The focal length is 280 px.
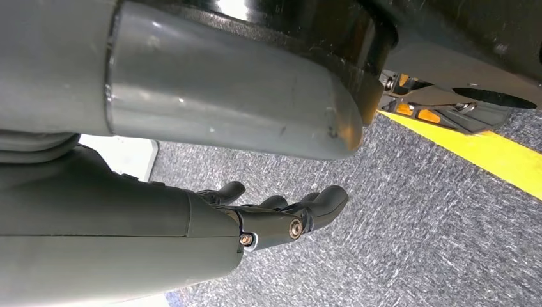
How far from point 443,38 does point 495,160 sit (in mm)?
408

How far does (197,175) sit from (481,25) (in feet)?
2.948

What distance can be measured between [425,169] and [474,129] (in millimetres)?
92

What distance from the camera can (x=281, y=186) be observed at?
2.191 ft

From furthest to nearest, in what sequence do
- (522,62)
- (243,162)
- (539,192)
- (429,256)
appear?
(243,162), (429,256), (539,192), (522,62)

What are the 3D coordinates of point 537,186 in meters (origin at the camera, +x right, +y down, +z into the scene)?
(0.350, 0.038, 0.356)

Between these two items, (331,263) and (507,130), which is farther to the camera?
(331,263)

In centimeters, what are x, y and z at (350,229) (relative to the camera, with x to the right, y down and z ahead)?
(16.0, 14.4, 54.4)

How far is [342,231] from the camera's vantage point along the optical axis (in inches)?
21.94

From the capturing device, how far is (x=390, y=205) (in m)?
0.490

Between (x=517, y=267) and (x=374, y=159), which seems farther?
(x=374, y=159)

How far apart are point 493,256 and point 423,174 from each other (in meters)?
0.146

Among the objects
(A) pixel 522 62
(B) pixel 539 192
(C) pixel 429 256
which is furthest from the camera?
(C) pixel 429 256

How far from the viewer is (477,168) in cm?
40.1

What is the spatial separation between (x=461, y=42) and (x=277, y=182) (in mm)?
603

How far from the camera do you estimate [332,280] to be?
0.571 m

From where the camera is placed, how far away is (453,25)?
0.077 m

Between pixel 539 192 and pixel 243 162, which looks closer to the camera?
pixel 539 192

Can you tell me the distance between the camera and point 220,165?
0.836 m

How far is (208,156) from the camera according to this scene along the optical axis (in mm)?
882

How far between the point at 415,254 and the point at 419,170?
5.63 inches

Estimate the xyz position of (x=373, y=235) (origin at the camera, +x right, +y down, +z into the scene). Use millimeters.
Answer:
(193, 146, 512)

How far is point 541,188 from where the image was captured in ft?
1.163
